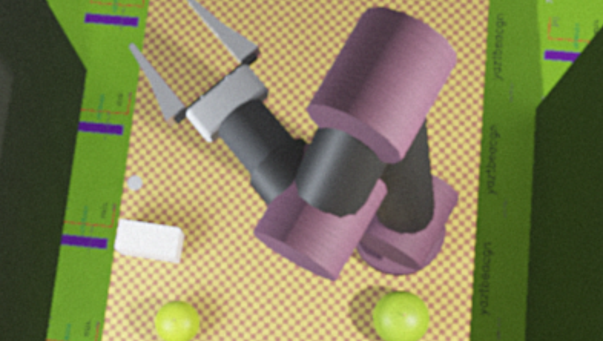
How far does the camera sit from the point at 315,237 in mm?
952

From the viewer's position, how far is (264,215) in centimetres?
98.2

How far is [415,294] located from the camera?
4.411ft

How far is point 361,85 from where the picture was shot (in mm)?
857

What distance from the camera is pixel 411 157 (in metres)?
0.998

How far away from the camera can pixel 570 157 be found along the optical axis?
1.892 metres

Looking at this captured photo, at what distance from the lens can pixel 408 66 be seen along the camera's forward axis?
0.864m

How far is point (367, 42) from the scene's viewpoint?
2.867 feet

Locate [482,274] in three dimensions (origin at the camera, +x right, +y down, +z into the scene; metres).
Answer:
(0.388, 0.223, 2.139)

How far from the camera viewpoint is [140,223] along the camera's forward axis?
1.351m
